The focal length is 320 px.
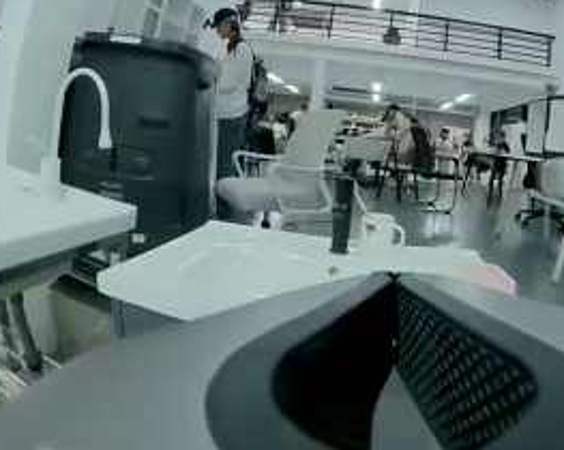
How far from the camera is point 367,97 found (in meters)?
6.733

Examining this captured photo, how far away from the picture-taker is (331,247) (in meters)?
0.757

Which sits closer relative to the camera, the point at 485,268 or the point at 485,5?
the point at 485,268

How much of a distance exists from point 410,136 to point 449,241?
5.447 feet

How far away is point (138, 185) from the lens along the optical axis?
127.7 cm

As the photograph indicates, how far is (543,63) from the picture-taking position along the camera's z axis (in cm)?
463.6

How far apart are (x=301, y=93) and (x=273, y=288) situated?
7200 mm

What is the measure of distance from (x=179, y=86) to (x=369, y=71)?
5.697 m

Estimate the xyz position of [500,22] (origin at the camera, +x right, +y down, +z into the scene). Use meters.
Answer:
(4.357, -4.030, 4.666)

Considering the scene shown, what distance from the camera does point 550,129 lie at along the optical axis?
1.603 metres

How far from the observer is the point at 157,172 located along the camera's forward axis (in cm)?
127.4

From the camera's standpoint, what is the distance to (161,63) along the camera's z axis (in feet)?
3.816

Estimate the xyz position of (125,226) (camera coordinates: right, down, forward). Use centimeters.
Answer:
(-38.2, 1.5, 82.6)

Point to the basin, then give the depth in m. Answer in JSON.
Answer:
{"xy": [234, 266], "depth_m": 0.685}

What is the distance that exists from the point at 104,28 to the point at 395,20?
5.649 metres

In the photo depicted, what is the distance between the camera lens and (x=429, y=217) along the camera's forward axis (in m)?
2.979

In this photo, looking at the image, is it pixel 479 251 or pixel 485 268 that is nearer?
pixel 485 268
